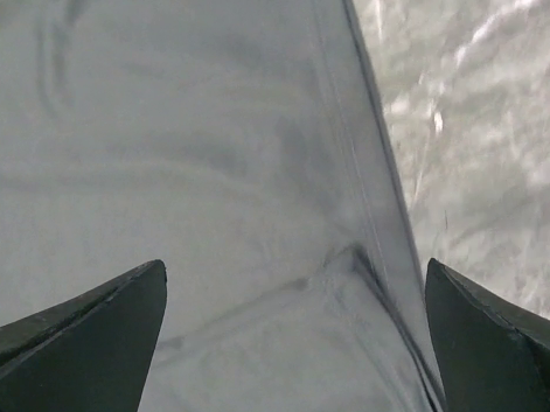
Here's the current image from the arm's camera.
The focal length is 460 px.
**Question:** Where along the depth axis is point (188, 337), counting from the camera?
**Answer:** ~10.6 in

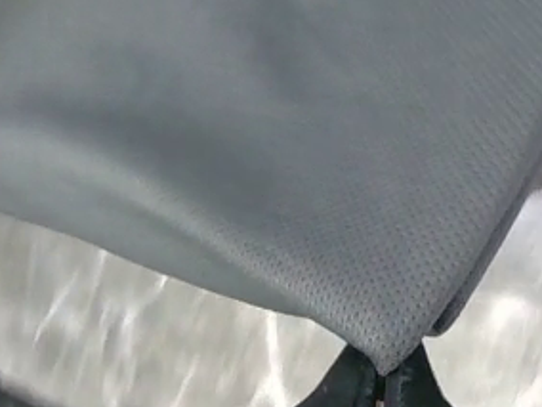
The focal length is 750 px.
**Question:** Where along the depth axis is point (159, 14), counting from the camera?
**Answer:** ~8.6 in

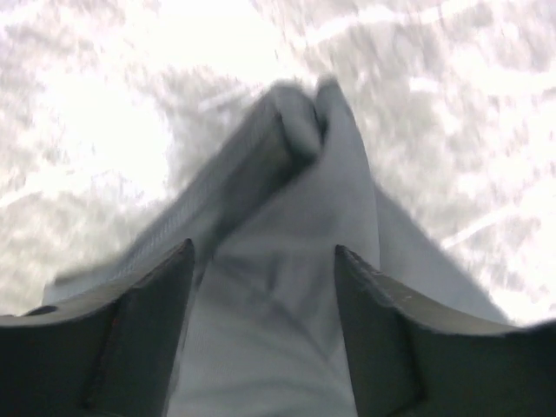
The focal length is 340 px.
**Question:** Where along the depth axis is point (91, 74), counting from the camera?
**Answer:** ~5.9 in

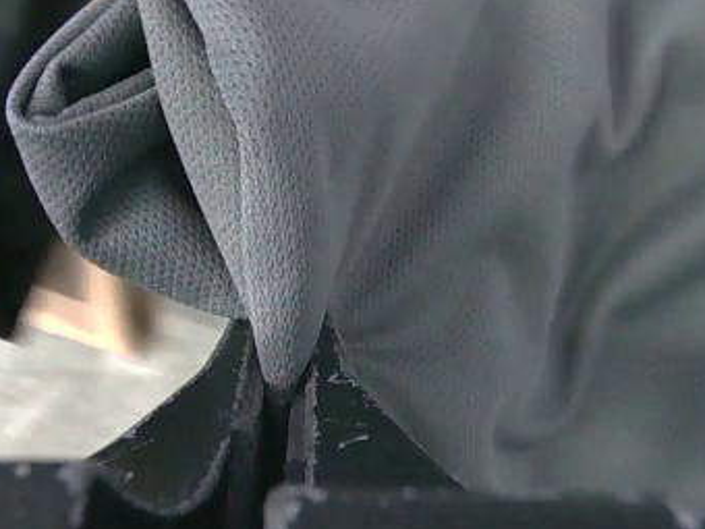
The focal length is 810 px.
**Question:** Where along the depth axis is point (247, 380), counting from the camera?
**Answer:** ~4.2 in

